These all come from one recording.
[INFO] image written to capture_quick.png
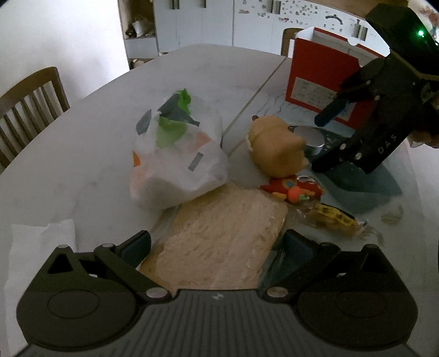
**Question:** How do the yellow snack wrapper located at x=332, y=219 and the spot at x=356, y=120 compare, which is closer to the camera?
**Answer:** The yellow snack wrapper located at x=332, y=219 is closer to the camera.

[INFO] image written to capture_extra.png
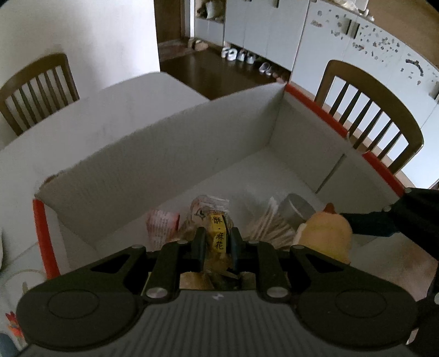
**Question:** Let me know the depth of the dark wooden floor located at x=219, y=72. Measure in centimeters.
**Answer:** It's roughly 191.4 cm from the lens.

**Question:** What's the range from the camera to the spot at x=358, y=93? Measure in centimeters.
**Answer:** 56.3 cm from the camera.

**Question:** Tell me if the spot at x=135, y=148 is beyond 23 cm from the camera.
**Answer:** Nope

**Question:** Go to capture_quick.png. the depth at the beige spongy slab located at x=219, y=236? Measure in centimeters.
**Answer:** 13.8 cm, roughly.

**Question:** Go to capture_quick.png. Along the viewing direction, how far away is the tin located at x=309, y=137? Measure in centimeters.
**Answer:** Roughly 22.1 cm.

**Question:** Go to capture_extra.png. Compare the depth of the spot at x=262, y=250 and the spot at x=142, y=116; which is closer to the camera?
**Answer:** Going with the spot at x=262, y=250.

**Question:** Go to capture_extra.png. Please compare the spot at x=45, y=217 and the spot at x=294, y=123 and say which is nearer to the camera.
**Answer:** The spot at x=45, y=217.

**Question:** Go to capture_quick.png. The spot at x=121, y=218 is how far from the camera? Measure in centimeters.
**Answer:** The camera is 17.0 cm from the spot at x=121, y=218.

